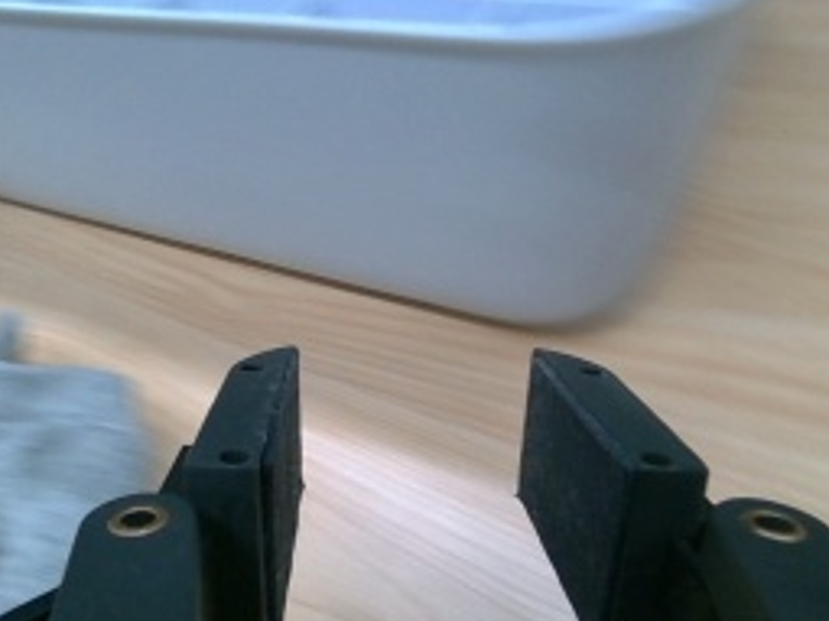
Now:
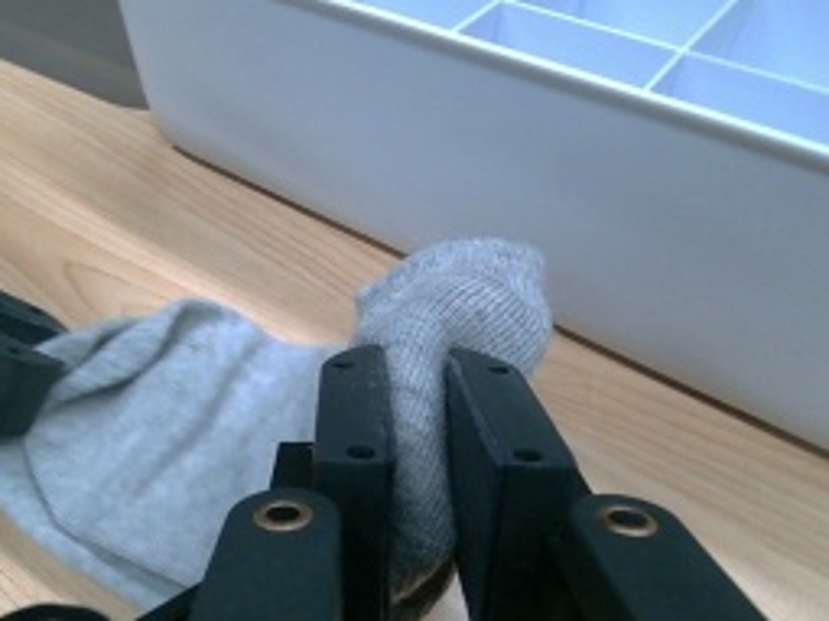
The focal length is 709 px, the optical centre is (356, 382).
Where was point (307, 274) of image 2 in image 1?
[43, 266]
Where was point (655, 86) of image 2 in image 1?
[302, 21]
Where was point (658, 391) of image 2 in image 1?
[351, 301]
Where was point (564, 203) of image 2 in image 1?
[192, 136]
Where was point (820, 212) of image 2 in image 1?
[342, 77]
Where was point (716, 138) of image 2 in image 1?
[242, 32]
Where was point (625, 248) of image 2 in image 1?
[253, 165]
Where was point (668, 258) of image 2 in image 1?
[283, 163]
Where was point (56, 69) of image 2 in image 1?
out of view
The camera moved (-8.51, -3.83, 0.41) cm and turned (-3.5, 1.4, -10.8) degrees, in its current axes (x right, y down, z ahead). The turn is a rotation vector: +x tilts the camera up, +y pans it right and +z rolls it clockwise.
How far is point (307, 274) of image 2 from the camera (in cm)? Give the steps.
In image 1: (43, 266)
Lens distortion: small
Without the rotation = (43, 266) rotated by (3.5, -1.4, 10.8) degrees = (50, 160)
Parallax in x = 50 − 307 = -257 px
Pixels from centre = 50 − 356 = -306 px
Depth = (focal length × move right − pixels from centre × move ahead) / parallax = (709 × (-8.51) − (-306) × 0.41) / (-257) = (-6033.59 − (-125.46)) / (-257) = -5908.13 / (-257) = 23.0 cm
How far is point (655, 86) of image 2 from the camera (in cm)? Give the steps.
In image 1: (302, 21)
Lens distortion: small
Without the rotation = (302, 21) rotated by (3.5, -1.4, 10.8) degrees = (358, -41)
Parallax in x = 358 − 655 = -297 px
Pixels from centre = 358 − 356 = 2 px
Depth = (focal length × move right − pixels from centre × move ahead) / parallax = (709 × (-8.51) − 2 × 0.41) / (-297) = (-6033.59 − 0.82) / (-297) = -6034.41 / (-297) = 20.3 cm
